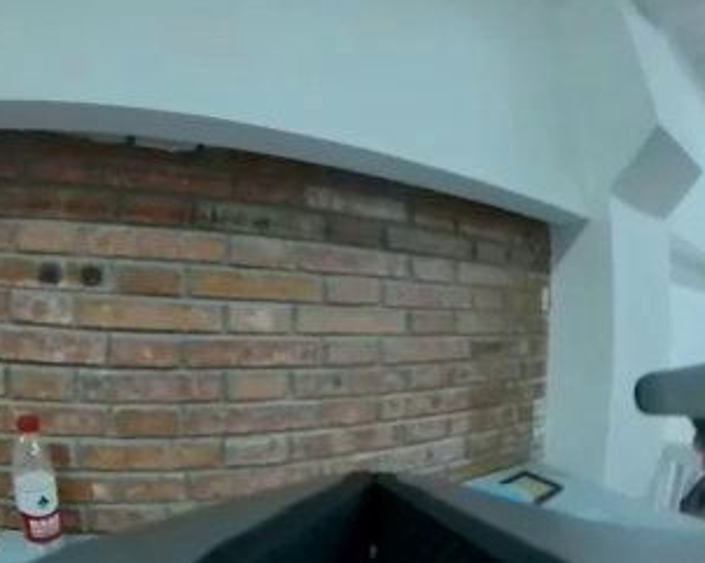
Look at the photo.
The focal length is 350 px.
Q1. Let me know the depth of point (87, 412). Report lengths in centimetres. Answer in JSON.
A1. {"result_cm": 47.3}

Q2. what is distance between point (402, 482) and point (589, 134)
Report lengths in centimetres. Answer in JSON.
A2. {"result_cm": 106.3}

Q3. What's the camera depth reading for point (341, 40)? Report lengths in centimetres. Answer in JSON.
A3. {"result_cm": 55.8}

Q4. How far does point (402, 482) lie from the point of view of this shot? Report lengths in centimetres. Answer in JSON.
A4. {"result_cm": 9.5}

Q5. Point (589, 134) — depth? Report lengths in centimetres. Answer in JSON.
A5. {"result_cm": 81.5}

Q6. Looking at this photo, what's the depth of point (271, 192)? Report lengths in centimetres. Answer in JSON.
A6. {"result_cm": 63.1}

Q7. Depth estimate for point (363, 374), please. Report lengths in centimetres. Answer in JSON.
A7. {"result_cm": 67.5}

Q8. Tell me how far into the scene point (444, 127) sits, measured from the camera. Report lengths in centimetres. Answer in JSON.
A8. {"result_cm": 63.1}

